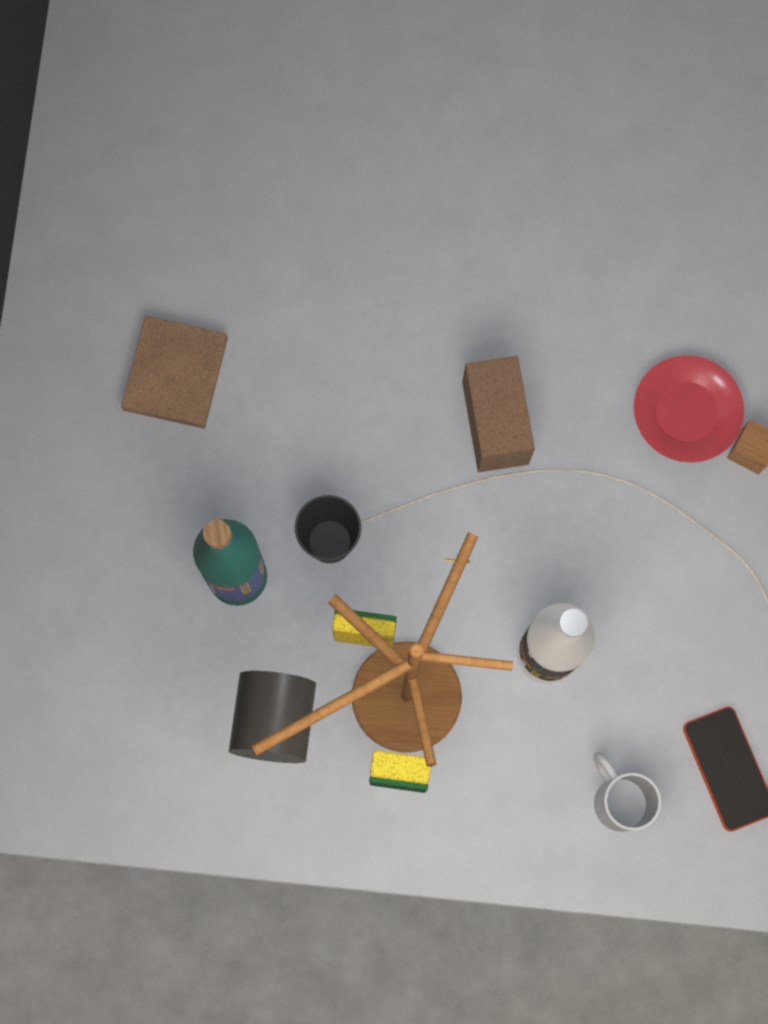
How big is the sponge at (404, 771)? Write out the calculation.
Physical span: about 6.3 cm
Edges: (371, 767), (429, 775)
Span in pixels = sqrt((429 - 371)^2 + (775 - 767)^2) = 59 px
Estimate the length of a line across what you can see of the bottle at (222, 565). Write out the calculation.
Physical span: about 7.2 cm
Edges: (202, 575), (258, 548)
Span in pixels = sqrt((258 - 202)^2 + (575 - 548)^2) = 62 px
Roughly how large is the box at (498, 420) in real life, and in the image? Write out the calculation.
Physical span: about 14.1 cm
Edges: (488, 360), (507, 467)
Span in pixels = sqrt((507 - 488)^2 + (467 - 360)^2) = 109 px
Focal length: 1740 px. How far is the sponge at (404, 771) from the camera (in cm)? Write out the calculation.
Distance = focal length * physical span / span in pixels = 1740 * 6.3 / 59 = 185.8 cm
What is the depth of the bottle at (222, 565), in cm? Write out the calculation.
Distance = focal length * physical span / span in pixels = 1740 * 7.2 / 62 = 202.1 cm
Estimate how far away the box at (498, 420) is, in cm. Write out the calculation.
Distance = focal length * physical span / span in pixels = 1740 * 14.1 / 109 = 225.1 cm
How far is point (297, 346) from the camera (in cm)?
227.1
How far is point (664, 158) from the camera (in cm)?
232.5
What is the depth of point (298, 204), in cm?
230.9
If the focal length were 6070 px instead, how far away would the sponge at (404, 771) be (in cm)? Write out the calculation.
Distance = focal length * physical span / span in pixels = 6070 * 6.3 / 59 = 648.2 cm
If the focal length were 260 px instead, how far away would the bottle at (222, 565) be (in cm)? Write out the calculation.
Distance = focal length * physical span / span in pixels = 260 * 7.2 / 62 = 30.2 cm
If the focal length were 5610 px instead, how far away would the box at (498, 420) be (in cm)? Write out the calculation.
Distance = focal length * physical span / span in pixels = 5610 * 14.1 / 109 = 725.7 cm
